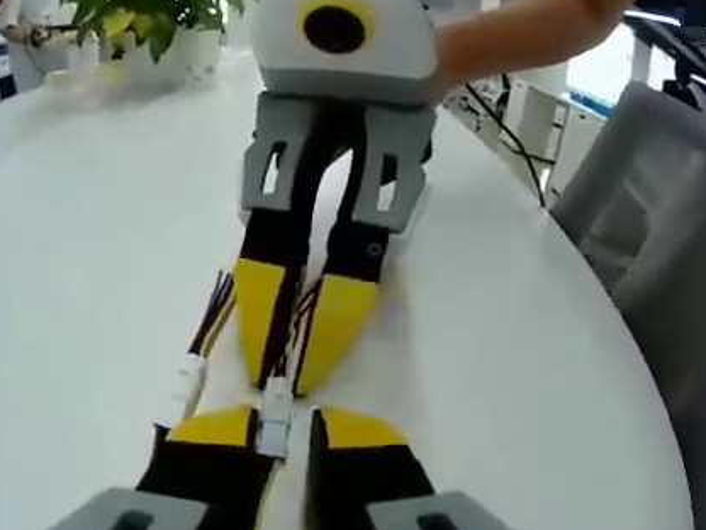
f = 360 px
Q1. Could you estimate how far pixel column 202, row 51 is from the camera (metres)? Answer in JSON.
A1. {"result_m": 0.532}

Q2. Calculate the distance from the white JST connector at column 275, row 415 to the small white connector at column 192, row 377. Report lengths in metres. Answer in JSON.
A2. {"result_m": 0.034}

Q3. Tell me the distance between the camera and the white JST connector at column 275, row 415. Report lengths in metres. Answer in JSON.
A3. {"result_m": 0.114}

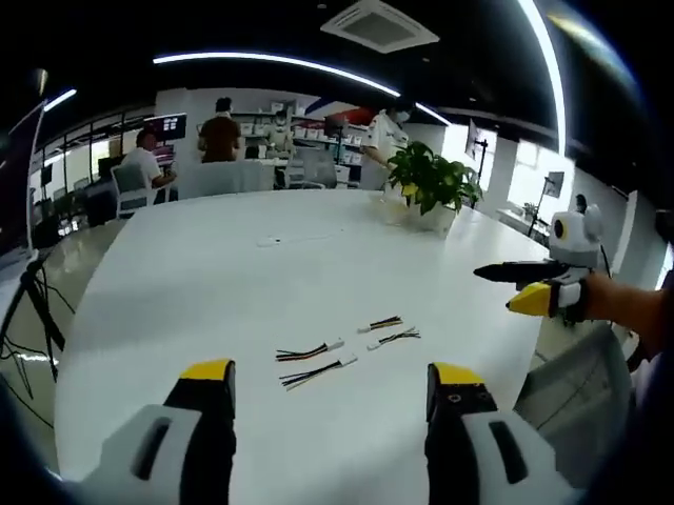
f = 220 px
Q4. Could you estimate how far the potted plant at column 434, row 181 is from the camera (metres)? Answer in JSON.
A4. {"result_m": 0.699}

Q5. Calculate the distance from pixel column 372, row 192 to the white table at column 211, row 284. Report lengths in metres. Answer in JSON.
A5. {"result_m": 1.251}

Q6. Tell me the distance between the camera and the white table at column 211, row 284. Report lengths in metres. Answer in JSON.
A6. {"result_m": 0.361}

